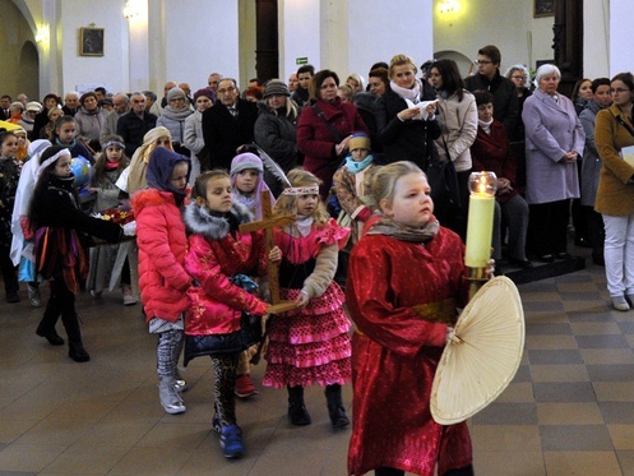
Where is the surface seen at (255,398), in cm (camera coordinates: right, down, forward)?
(-36, 94, 651)

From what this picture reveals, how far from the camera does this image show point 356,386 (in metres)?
4.25

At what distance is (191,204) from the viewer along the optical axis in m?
5.64

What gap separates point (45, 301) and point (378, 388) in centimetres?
648

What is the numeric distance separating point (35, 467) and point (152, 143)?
2335 mm

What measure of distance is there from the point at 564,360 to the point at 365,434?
10.5ft

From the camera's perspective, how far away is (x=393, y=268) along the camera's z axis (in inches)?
160

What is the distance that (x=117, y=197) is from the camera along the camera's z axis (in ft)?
31.4

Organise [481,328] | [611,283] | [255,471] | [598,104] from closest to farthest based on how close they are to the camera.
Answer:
[481,328] < [255,471] < [611,283] < [598,104]

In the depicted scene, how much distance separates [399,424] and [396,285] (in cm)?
53

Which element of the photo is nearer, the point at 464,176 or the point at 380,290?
the point at 380,290

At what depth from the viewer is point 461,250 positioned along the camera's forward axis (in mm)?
4219

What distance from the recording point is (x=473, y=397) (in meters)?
3.77

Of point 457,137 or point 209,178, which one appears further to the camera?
point 457,137

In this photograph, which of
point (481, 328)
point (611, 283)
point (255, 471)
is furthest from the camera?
point (611, 283)

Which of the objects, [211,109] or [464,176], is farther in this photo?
[211,109]

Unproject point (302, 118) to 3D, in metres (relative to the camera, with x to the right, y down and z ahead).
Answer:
(-0.12, -1.00, 9.33)

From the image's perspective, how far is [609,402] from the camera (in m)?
6.14

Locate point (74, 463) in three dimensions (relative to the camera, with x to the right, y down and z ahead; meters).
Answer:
(-1.20, 1.12, 5.48)

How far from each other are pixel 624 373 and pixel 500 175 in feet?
10.7

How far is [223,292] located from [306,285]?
458 mm

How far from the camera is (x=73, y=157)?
967cm

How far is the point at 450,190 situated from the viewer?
8.64 meters
